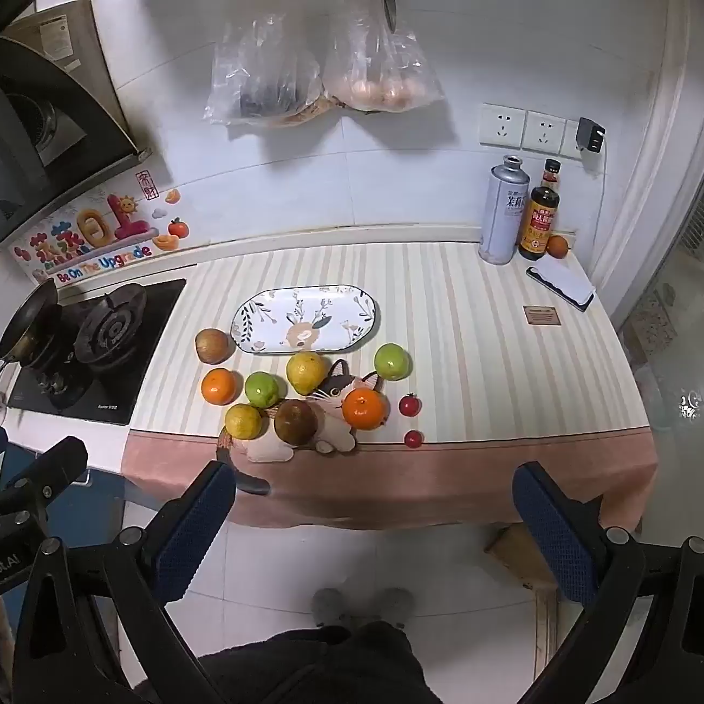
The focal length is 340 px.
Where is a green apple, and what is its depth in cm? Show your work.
Location: (392, 360)
Edge pixels: (392, 343), (392, 380)
Size in pixels = 380 − 343 = 37 px
Real size ≈ 5.9 cm
Distance = focal length × real size / size in pixels = 340 × 5.9 / 37 = 54.2 cm
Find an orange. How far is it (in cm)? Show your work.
Location: (365, 406)
Edge pixels: (342, 408), (387, 408)
Size in pixels = 387 − 342 = 45 px
Real size ≈ 6.6 cm
Distance = focal length × real size / size in pixels = 340 × 6.6 / 45 = 49.9 cm
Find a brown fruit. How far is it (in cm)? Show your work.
Location: (295, 424)
Edge pixels: (273, 422), (317, 422)
Size in pixels = 317 − 273 = 44 px
Real size ≈ 6.4 cm
Distance = focal length × real size / size in pixels = 340 × 6.4 / 44 = 49.5 cm
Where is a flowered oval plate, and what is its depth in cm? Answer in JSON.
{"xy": [320, 319], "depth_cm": 62.2}
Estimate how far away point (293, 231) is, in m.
0.730
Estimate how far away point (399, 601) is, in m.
0.927
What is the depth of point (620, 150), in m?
0.459
